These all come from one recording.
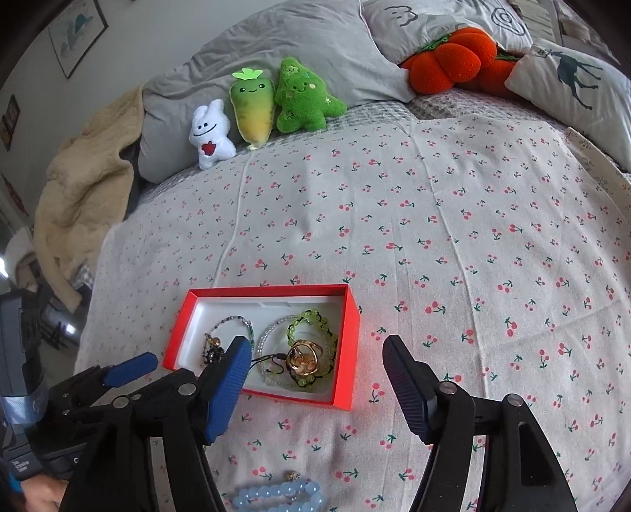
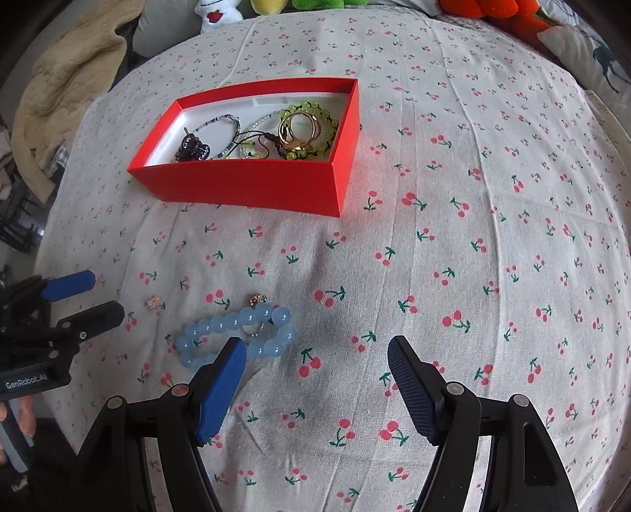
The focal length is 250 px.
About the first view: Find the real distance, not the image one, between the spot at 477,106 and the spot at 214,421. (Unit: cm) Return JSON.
{"estimate_cm": 67.0}
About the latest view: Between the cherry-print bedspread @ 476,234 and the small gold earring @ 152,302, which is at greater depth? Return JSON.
{"estimate": "small gold earring"}
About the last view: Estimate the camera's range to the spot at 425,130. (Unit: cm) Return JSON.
{"estimate_cm": 18.4}
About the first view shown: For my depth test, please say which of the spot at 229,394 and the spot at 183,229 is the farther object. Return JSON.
{"estimate": "spot at 183,229"}
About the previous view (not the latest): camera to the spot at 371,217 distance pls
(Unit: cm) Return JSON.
{"estimate_cm": 30.2}
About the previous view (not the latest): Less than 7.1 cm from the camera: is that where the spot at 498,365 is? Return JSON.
{"estimate": false}
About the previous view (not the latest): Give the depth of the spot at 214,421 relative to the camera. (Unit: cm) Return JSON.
{"estimate_cm": 6.2}
